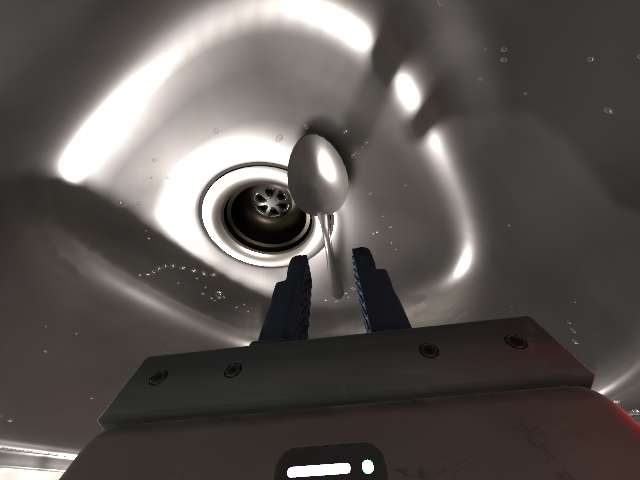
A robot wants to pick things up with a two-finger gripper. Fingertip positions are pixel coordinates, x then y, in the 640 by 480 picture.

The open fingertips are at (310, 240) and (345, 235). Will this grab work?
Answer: Yes

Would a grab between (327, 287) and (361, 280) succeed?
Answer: No

